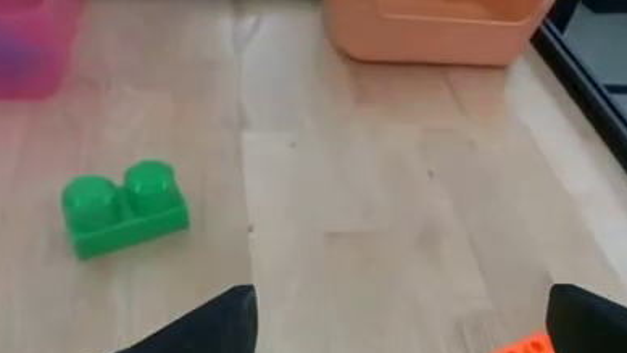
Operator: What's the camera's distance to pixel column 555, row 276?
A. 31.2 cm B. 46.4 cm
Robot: A. 31.2 cm
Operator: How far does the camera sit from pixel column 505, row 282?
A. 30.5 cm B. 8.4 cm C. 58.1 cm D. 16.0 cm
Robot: A. 30.5 cm
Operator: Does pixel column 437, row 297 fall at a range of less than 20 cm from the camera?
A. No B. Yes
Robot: A. No
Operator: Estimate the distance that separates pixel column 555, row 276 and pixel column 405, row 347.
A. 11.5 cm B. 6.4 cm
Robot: A. 11.5 cm
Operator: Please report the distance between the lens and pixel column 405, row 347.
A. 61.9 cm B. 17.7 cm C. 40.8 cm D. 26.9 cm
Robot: D. 26.9 cm
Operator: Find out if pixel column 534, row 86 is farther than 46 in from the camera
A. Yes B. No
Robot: B. No
